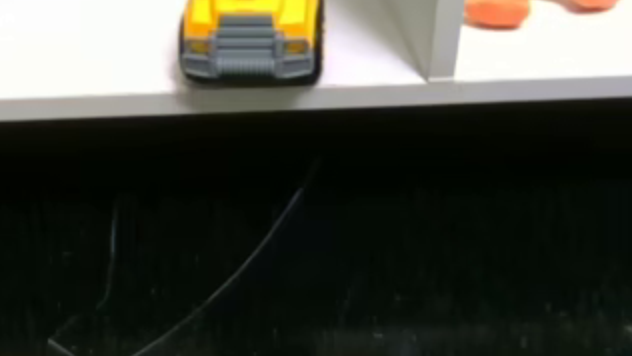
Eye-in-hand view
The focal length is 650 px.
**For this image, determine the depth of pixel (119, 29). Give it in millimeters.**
348 mm, roughly.

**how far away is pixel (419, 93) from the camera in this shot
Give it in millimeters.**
303 mm, roughly.

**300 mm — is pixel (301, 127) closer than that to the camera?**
No

